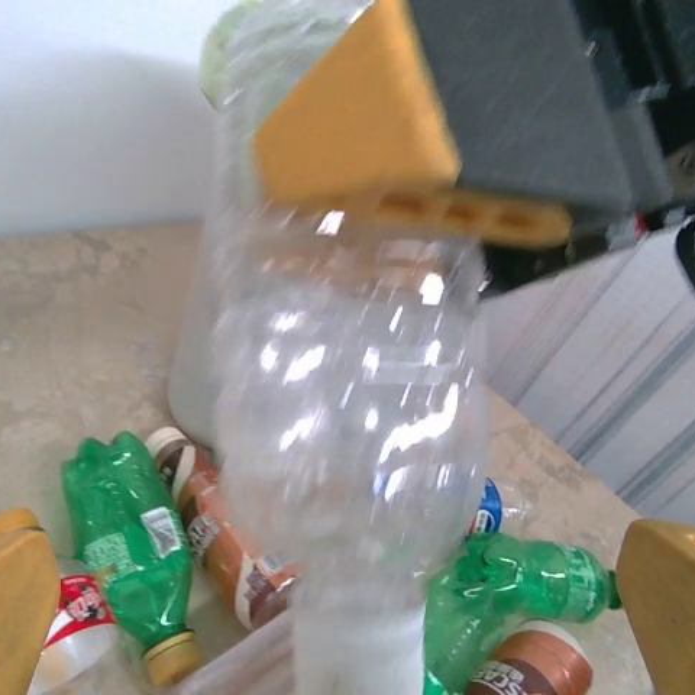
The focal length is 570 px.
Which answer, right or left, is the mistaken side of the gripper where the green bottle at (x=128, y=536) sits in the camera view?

Right

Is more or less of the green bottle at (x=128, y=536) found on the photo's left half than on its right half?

More

